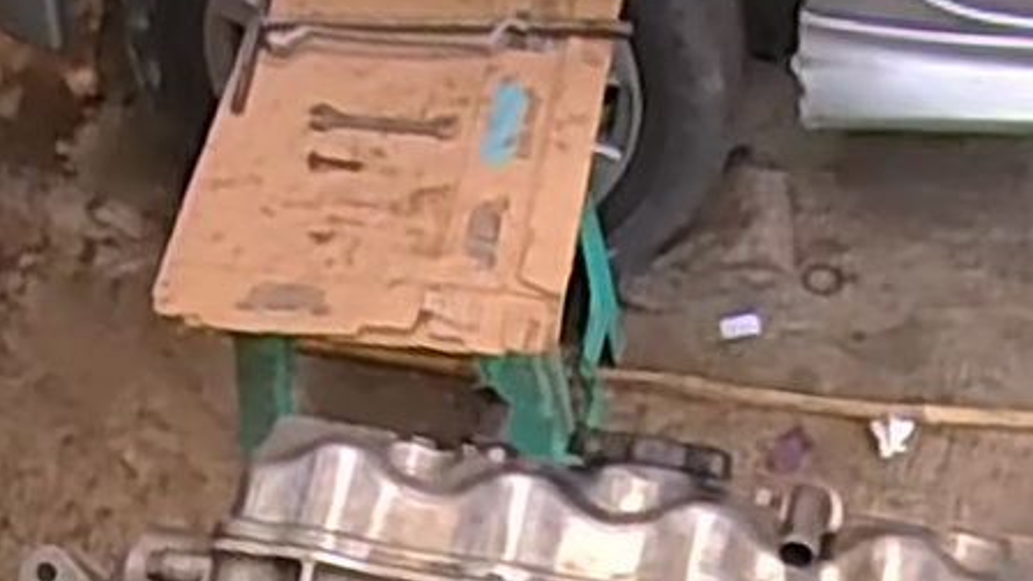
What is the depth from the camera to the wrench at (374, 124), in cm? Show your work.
Edge pixels: (310, 117), (457, 127)
True size across the line of sight ~ 11.2 cm
Size in pixels = sqrt((457 - 310)**2 + (127 - 117)**2) = 147 px
Focal length ~ 1740 px
Distance = focal length * true size / size in pixels = 1740 * 11.2 / 147 = 132.6 cm
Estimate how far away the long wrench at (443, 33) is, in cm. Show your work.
Edge pixels: (259, 36), (629, 33)
True size across the line of sight ~ 29.0 cm
Size in pixels = sqrt((629 - 259)**2 + (36 - 33)**2) = 370 px
Distance = focal length * true size / size in pixels = 1740 * 29.0 / 370 = 136.4 cm
